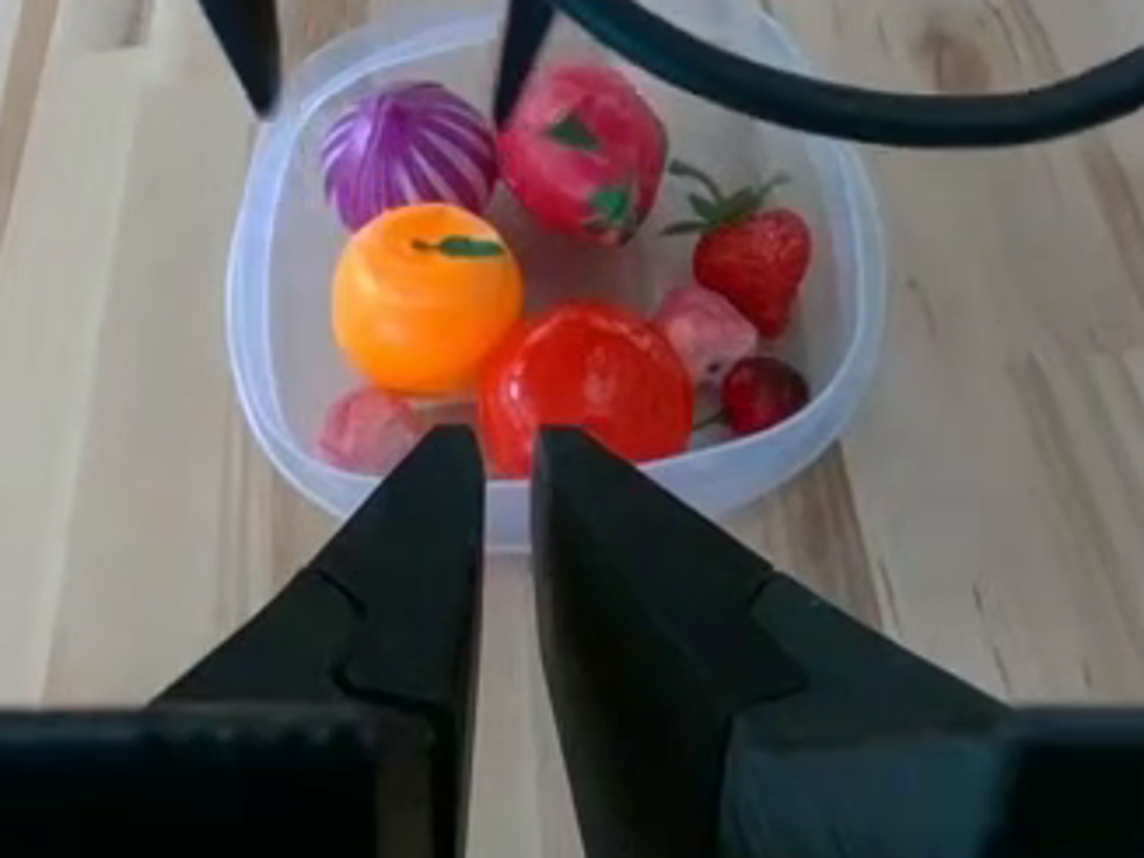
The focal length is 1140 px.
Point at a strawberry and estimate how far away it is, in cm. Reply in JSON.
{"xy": [750, 257], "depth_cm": 30.1}
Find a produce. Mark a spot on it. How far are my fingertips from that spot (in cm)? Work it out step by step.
Where the fingertips would meet: at (527, 486), depth: about 11.0 cm
Produce: at (425, 271), depth: about 28.9 cm
Forward = object depth - fingertip depth = 28.9 - 11.0 = 17.9 cm
Right of the fingertips: about -0.9 cm
Down from the fingertips: about -2.3 cm
Total distance = sqrt(forward^2 + right^2 + down^2) = sqrt(17.9^2 + (-0.9)^2 + (-2.3)^2) = 18.1 cm
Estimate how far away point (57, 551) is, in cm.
33.5
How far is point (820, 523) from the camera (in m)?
0.296
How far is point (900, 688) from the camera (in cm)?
6.0
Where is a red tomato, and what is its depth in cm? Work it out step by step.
Position in the image: (589, 369)
Opposite edges: (480, 396), (685, 372)
Apparent size = sqrt((685 - 480)^2 + (396 - 372)^2) = 206 px
Real size: about 5.1 cm
Distance = focal length * real size / apparent size = 1140 * 5.1 / 206 = 28.2 cm
